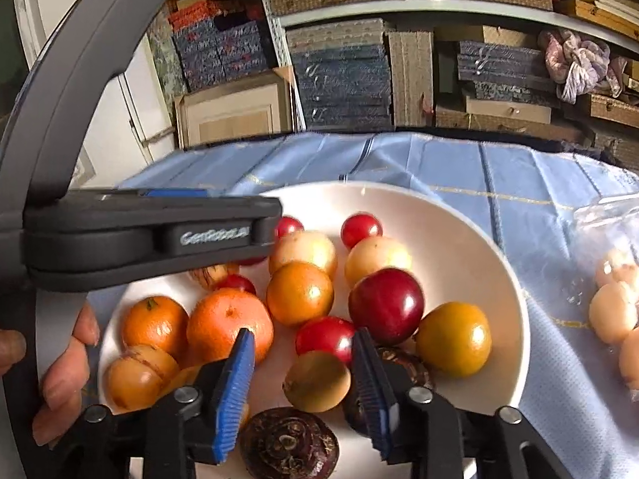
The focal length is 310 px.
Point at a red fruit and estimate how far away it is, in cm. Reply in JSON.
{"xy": [386, 303], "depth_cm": 14.1}
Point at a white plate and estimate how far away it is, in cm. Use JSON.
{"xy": [458, 262], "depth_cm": 17.8}
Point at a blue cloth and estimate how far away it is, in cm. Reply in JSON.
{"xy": [522, 194], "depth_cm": 25.9}
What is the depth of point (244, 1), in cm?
116.2
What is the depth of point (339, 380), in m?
0.122
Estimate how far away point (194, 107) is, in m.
1.286
